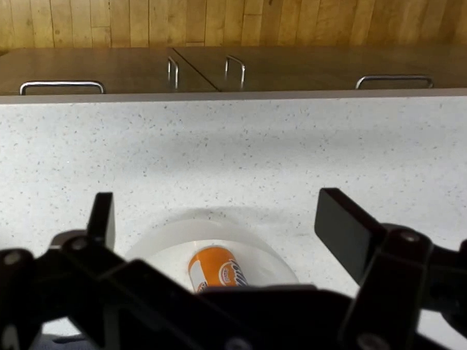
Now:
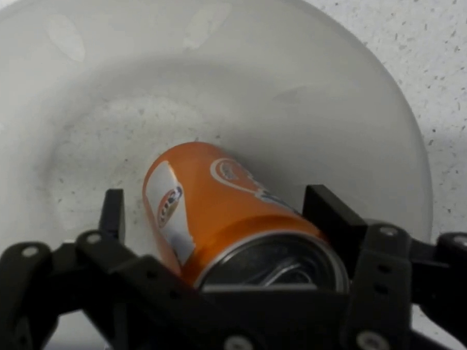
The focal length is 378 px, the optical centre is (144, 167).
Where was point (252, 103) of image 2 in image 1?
[226, 233]
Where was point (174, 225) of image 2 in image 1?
hidden
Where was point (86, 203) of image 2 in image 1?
hidden
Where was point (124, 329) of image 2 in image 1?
on the gripper
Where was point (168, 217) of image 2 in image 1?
hidden
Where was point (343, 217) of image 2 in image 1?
on the gripper
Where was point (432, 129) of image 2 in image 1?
hidden
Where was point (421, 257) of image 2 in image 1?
on the gripper
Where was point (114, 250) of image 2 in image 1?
on the gripper
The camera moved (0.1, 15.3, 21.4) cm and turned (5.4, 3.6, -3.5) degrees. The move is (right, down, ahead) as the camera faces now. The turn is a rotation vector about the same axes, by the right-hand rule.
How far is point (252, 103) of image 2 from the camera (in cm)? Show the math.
Match in image 1: (226, 233)
Lens distortion: small
Corrected for the turn = (226, 233) rotated by (-5.4, -3.6, 3.5) degrees = (198, 274)
Shift in y = 274 - 103 = 171 px
Pixels from centre = 274 - 167 = 107 px
Depth = (focal length · move down - pixels from centre · move ahead) / shift = (378 · 15.3 - 107 · 21.4) / 171 = (5783.4 - 2289.8) / 171 = 3493.6 / 171 = 20.4 cm
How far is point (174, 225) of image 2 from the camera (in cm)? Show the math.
Match in image 1: hidden, so can't triangulate
Depth ≈ 15.4 cm
